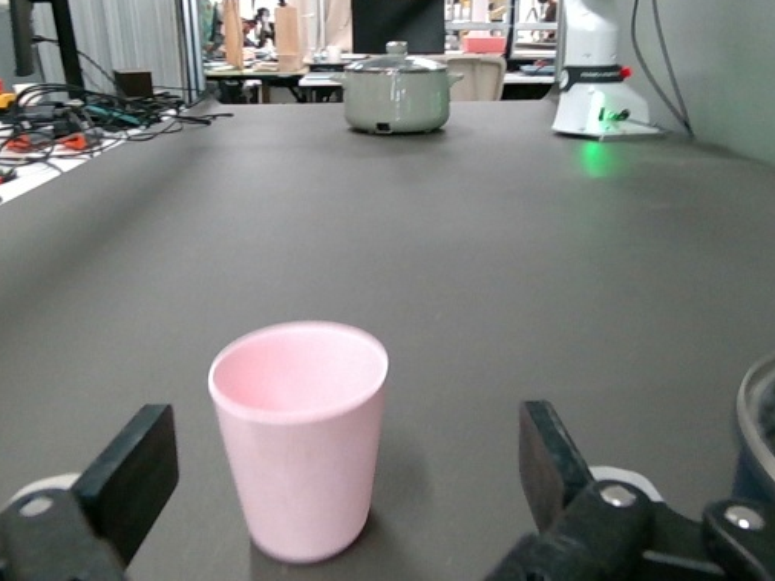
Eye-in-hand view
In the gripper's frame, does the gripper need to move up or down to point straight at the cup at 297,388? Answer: Down
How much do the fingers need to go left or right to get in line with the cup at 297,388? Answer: Left: 3.4 centimetres
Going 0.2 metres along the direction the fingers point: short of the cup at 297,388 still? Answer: Nope
